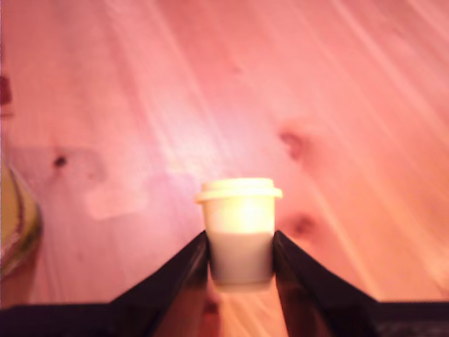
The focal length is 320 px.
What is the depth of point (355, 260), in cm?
21.6
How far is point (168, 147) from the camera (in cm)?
24.4
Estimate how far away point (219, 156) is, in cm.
24.5
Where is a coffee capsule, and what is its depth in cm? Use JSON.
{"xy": [240, 232], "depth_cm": 11.3}
